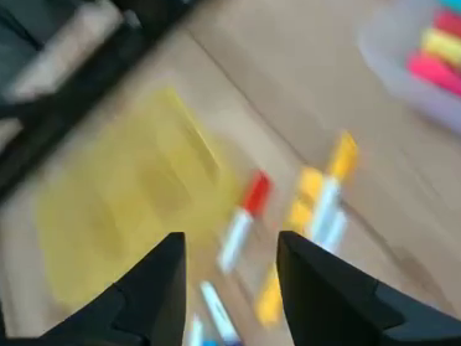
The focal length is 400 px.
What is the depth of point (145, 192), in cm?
41.8
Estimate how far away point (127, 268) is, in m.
0.397
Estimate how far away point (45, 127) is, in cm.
52.8
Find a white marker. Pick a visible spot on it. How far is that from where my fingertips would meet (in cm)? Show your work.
Where the fingertips would meet: pixel (240, 253), depth ≈ 10.9 cm
White marker: pixel (250, 207), depth ≈ 34.1 cm
Forward = object depth - fingertip depth = 34.1 - 10.9 = 23.2 cm
Right of the fingertips ≈ 3.1 cm
Down from the fingertips ≈ 0.1 cm
Straight-line distance = √(forward² + right² + down²) = √(23.2² + 3.1² + 0.1²) = 23.4 cm
